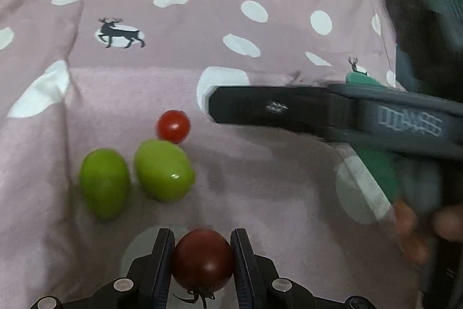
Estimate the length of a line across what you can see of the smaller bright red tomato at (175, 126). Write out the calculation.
Real size ~ 2.8 cm
Edges: (157, 121), (189, 131)
Apparent size = sqrt((189 - 157)**2 + (131 - 121)**2) = 34 px
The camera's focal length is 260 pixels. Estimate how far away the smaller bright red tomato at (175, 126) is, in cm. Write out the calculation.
Distance = focal length * real size / apparent size = 260 * 2.8 / 34 = 21.4 cm
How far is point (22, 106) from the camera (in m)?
0.156
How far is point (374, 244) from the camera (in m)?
0.200
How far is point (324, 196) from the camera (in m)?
0.226
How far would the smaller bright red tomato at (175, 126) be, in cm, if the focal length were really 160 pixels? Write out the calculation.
Distance = focal length * real size / apparent size = 160 * 2.8 / 34 = 13.2 cm
